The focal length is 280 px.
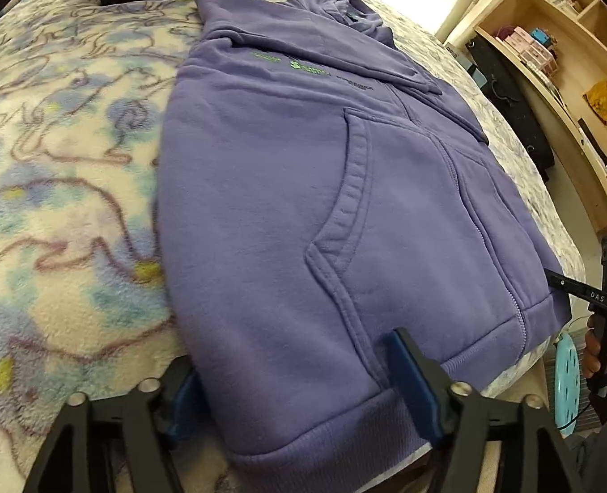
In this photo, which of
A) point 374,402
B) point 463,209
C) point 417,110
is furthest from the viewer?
point 417,110

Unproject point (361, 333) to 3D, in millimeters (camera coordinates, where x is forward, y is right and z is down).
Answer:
(111, 25, 37)

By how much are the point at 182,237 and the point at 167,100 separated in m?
0.124

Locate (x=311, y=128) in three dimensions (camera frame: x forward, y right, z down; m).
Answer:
(0.171, 0.005, -0.078)

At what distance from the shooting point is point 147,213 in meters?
0.113

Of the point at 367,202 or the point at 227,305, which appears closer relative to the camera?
the point at 227,305

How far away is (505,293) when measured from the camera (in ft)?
0.554

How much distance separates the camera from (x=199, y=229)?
106 mm

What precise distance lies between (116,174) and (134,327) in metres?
0.083

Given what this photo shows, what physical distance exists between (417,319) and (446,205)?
11.1 centimetres

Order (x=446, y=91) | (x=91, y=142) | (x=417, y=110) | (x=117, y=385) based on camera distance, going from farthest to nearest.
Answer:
(x=446, y=91), (x=417, y=110), (x=91, y=142), (x=117, y=385)

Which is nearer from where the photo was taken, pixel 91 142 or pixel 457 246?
pixel 91 142

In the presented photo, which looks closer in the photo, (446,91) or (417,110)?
(417,110)

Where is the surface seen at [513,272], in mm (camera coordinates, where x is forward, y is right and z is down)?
(194, 189, 21)

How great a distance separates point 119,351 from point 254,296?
0.057 meters

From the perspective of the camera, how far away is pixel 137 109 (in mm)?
144

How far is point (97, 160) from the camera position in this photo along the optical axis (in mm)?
114

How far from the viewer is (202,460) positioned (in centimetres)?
7.5

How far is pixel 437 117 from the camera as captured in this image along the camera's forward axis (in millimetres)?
334

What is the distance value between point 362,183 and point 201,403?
143mm

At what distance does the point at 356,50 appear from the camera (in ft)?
0.986

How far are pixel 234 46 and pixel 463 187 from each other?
25.2 centimetres

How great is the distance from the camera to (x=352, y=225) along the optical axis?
139 mm
